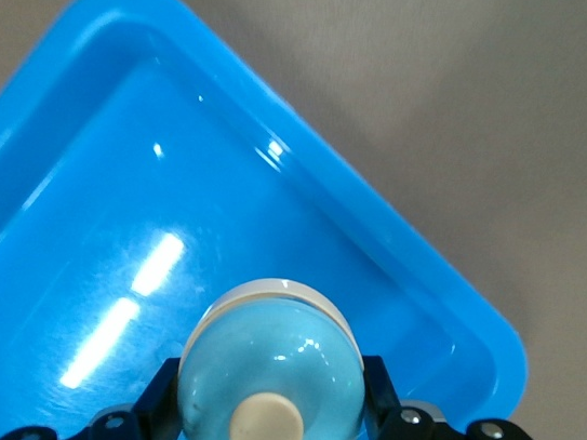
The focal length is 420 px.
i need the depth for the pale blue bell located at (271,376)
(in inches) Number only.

4.7

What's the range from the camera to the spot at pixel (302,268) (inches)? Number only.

8.4

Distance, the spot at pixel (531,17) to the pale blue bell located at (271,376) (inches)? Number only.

7.7

